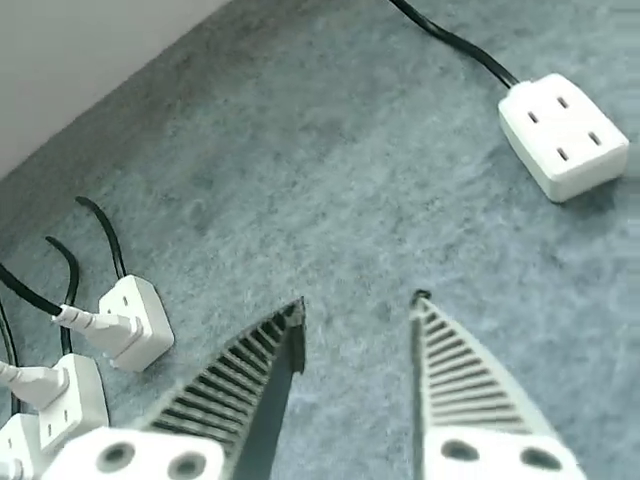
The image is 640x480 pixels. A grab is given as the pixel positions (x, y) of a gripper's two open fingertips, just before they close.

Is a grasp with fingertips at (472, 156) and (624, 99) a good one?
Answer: Yes

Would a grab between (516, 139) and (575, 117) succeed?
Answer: No

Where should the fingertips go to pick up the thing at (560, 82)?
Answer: [[493, 168], [617, 106]]

